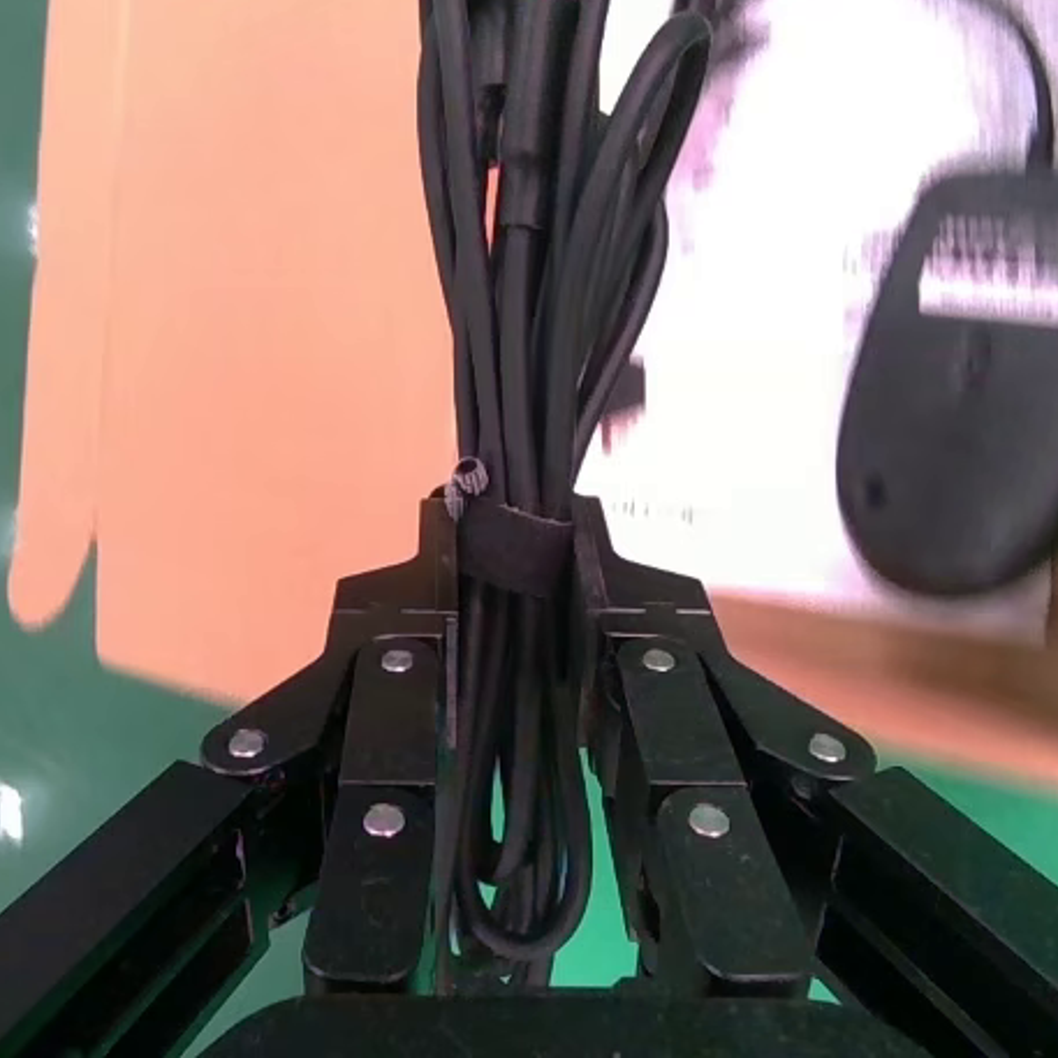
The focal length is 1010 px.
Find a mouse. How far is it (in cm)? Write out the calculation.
Position in the image: (989, 390)
Edge pixels: (935, 596), (1045, 170)
Size in the image = √((1045 − 935)² + (596 − 170)²) = 440 px
True size ≈ 10.3 cm
Depth = focal length × true size ÷ size in the image = 1010 × 10.3 ÷ 440 = 23.6 cm
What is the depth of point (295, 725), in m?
0.111
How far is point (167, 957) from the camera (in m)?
0.091
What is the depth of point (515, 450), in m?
0.145
